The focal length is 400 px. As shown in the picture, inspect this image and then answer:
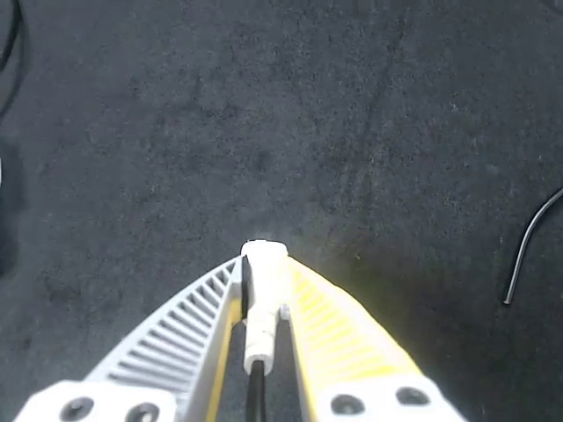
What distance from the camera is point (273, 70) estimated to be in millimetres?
250

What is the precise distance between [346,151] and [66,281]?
0.549 ft

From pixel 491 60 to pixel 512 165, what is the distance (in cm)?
6.9

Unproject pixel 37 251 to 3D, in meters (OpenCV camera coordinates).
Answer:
(-0.128, 0.025, 0.220)

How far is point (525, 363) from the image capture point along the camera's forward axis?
0.602ft

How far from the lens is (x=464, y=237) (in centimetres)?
20.5

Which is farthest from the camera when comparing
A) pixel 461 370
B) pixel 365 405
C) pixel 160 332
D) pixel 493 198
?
pixel 493 198

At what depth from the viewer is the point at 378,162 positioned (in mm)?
223

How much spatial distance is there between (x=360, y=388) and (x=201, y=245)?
150mm

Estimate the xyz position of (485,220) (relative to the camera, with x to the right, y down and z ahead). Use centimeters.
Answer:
(11.0, 0.7, 20.7)

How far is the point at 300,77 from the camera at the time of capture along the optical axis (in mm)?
246

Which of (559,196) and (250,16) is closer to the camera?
(559,196)

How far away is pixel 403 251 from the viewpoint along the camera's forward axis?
205 mm

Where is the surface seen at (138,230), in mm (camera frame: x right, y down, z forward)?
(-73, 13, 220)

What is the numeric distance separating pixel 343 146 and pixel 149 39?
0.489 ft

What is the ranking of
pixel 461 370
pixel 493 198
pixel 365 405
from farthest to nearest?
1. pixel 493 198
2. pixel 461 370
3. pixel 365 405

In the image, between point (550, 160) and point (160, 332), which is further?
point (550, 160)

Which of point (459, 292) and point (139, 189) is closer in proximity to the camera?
point (459, 292)

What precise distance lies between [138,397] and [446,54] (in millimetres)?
249

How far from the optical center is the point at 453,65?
0.240 m

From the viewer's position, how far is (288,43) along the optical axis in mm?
256

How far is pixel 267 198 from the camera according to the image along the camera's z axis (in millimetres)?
221

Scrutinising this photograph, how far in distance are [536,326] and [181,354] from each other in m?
0.178
